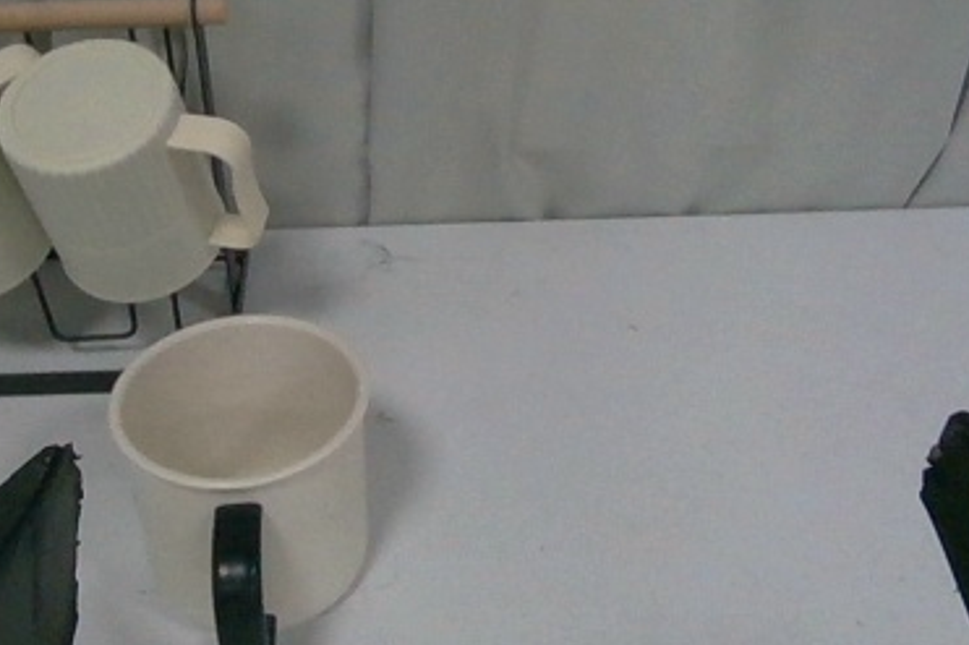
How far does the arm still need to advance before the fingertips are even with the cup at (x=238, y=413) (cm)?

26.2 centimetres

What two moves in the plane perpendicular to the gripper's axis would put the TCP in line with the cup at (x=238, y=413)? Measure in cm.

Left 6.7 centimetres, down 22.1 centimetres

